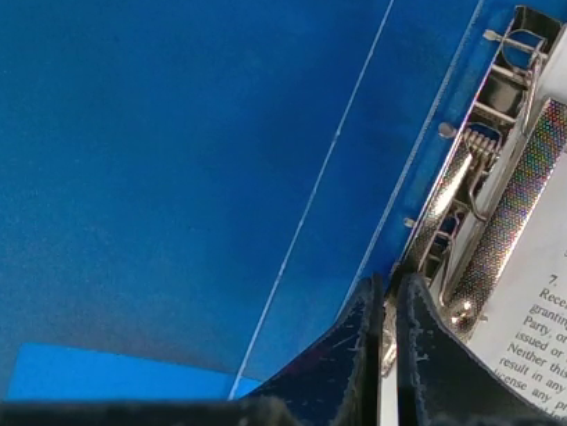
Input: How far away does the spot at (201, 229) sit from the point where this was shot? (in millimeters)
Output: 138
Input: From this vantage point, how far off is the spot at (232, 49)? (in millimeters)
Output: 123
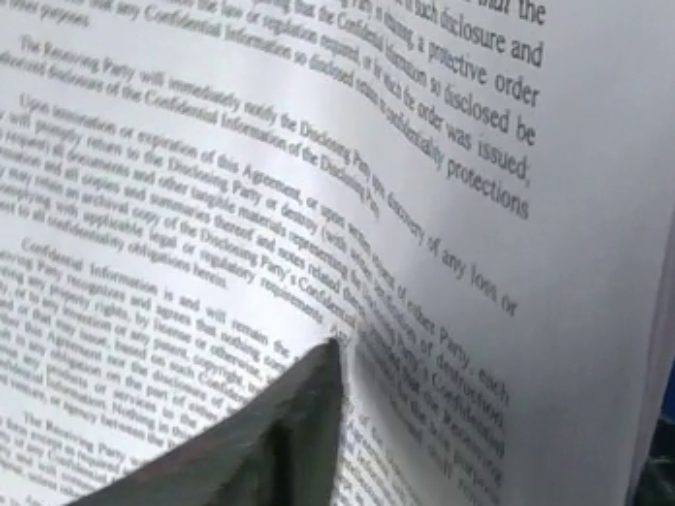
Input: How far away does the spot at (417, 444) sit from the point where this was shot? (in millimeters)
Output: 139
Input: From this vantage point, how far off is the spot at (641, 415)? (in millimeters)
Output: 99
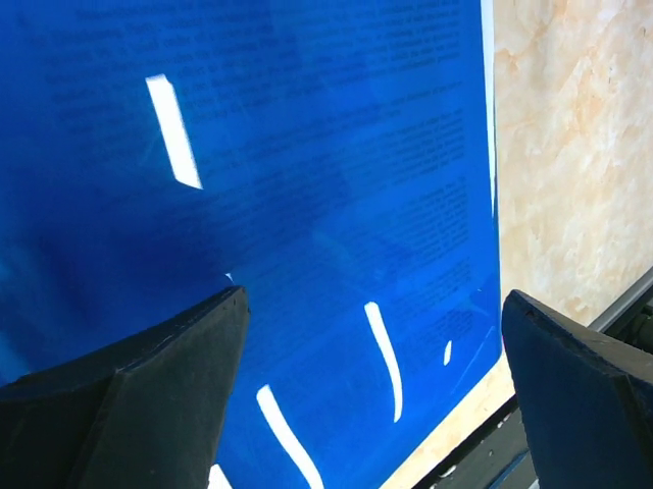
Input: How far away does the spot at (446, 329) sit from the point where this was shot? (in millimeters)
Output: 254
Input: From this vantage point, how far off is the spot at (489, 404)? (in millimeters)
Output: 318
